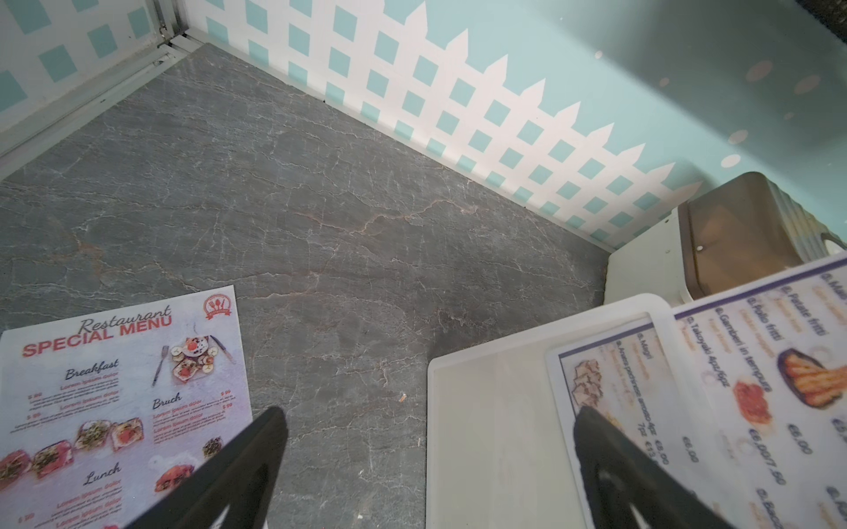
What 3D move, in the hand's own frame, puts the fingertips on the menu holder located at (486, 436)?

Go 47 mm right, 136 mm down and 87 mm forward.

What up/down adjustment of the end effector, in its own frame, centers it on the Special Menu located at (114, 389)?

For the arm to point straight at the Special Menu located at (114, 389), its up/down shift in the tool frame is 93 mm down.

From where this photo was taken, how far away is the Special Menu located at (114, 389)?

The depth is 218 mm.

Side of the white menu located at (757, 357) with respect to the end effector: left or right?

Right, I think.

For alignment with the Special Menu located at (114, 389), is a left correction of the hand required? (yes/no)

yes

